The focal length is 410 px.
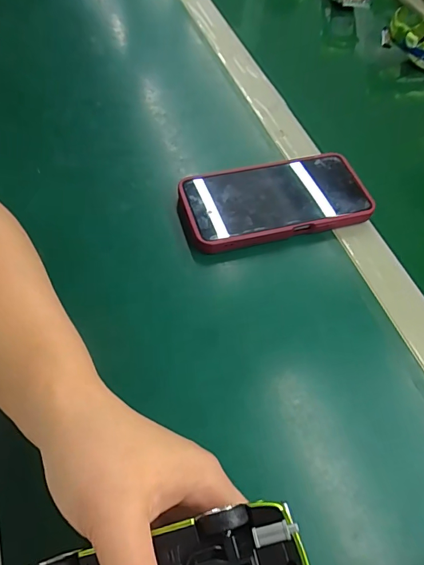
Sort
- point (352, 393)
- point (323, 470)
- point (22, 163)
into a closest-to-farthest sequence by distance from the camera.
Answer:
1. point (323, 470)
2. point (352, 393)
3. point (22, 163)

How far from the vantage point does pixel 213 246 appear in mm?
334

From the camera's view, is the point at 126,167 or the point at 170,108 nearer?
the point at 126,167

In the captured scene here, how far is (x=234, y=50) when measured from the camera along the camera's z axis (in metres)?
0.503

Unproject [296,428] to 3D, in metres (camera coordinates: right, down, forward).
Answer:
(0.057, 0.098, 0.275)

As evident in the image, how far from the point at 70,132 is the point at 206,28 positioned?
0.798 ft

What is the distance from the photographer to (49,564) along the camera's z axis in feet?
0.560

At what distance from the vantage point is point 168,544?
0.168 meters

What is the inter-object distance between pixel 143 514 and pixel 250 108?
0.411 meters

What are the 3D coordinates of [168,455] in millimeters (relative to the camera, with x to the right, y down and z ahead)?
(-20, 79, 186)

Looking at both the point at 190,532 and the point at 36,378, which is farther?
the point at 36,378

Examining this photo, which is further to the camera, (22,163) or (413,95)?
(413,95)

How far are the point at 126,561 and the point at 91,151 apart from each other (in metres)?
0.354

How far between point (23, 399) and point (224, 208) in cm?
22.3

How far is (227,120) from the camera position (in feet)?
1.441

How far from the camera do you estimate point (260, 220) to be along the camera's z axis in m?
0.353

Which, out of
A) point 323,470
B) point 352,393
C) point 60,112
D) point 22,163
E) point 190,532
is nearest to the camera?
point 190,532

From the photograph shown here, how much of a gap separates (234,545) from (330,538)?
106mm

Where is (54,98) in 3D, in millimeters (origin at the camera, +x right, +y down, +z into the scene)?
(-172, -200, 445)

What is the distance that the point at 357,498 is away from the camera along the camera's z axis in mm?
252

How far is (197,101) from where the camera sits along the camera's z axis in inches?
18.02

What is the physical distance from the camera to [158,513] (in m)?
0.176

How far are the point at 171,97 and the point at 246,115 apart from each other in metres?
0.087
